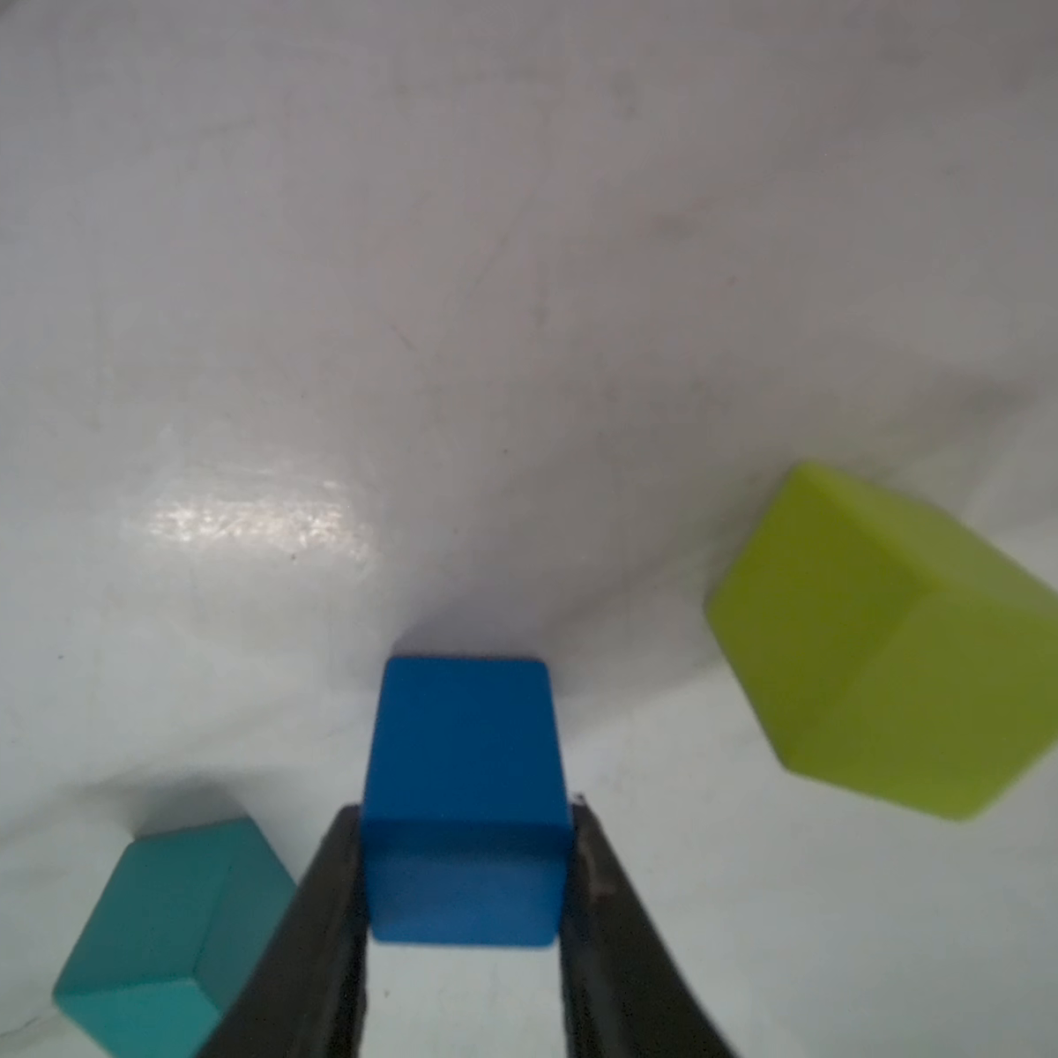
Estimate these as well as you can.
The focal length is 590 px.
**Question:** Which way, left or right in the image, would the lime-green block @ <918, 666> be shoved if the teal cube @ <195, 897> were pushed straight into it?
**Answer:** right

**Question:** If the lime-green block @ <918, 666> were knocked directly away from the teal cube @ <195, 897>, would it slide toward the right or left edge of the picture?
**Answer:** right

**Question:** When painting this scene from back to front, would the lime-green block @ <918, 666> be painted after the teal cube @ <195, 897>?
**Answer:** yes

